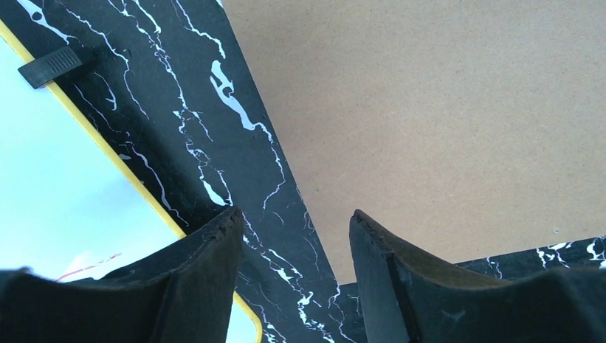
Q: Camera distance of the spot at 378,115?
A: around 8.5 inches
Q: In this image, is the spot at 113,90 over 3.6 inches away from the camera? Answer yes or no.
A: yes
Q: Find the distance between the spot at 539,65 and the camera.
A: around 7.6 inches
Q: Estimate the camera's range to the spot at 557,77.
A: around 7.6 inches
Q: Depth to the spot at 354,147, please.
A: around 9.0 inches
